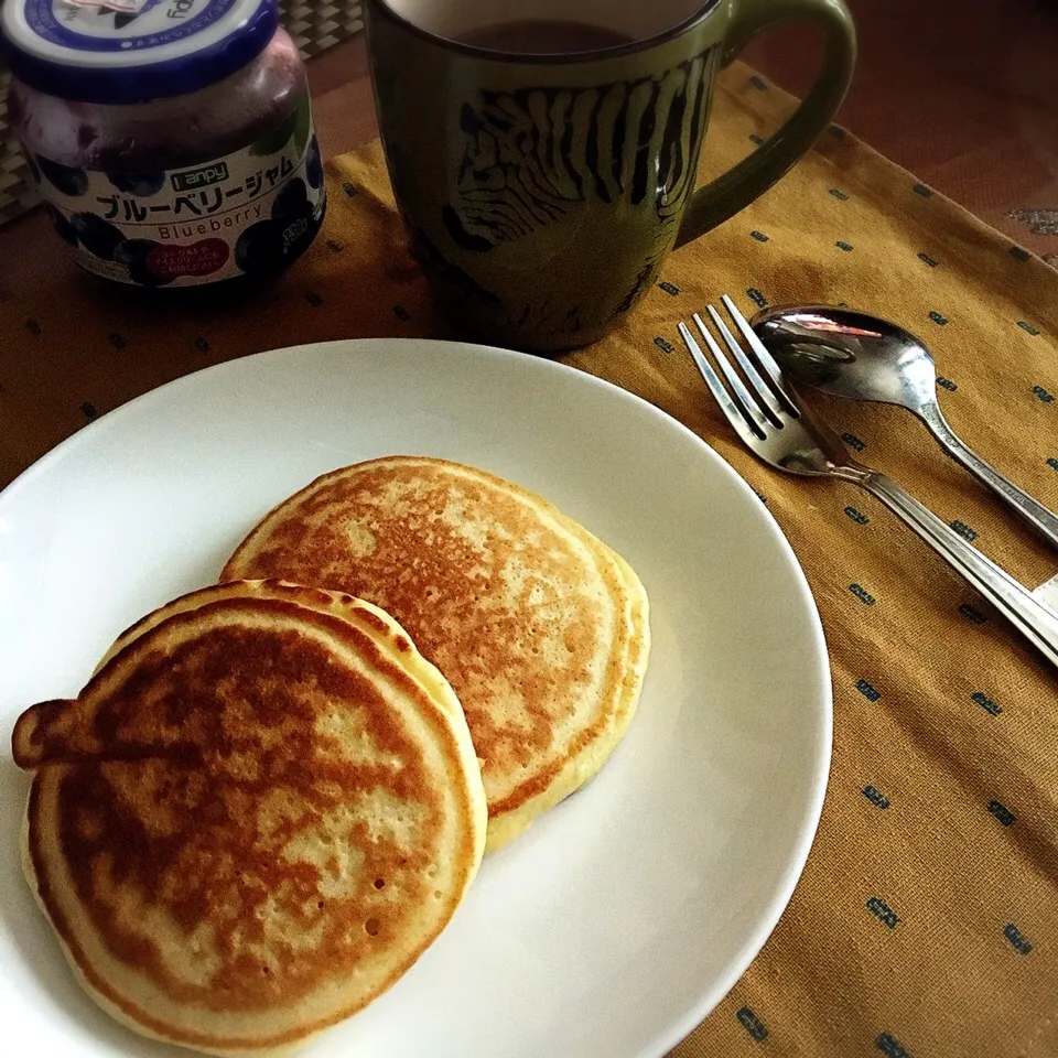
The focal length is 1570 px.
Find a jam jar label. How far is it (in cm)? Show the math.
Pixel: (194, 213)
Edge pixels: (57, 230), (324, 193)
Size in pixels = √((324 - 57)² + (230 - 193)²) = 270 px
Actual size ≈ 7.1 cm
Depth = focal length × actual size / size in pixels = 1570 × 7.1 / 270 = 41.3 cm
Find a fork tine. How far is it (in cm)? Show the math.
Pixel: (721, 392)
Edge pixels: (678, 324), (755, 444)
Size in pixels = √((755 - 678)² + (444 - 324)²) = 143 px
Actual size ≈ 3.9 cm
Depth = focal length × actual size / size in pixels = 1570 × 3.9 / 143 = 42.8 cm
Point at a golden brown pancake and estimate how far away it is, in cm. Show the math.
Pixel: (479, 612)
Edge pixels: (324, 476), (622, 734)
Size in pixels = √((622 - 324)² + (734 - 476)²) = 394 px
Actual size ≈ 9.1 cm
Depth = focal length × actual size / size in pixels = 1570 × 9.1 / 394 = 36.3 cm
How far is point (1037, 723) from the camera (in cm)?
36.7
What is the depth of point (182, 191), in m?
0.40
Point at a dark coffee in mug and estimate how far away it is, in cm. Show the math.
Pixel: (544, 36)
Edge pixels: (459, 36), (633, 39)
Size in pixels = √((633 - 459)² + (39 - 36)²) = 174 px
Actual size ≈ 4.4 cm
Depth = focal length × actual size / size in pixels = 1570 × 4.4 / 174 = 39.7 cm
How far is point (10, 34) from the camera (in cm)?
38.2
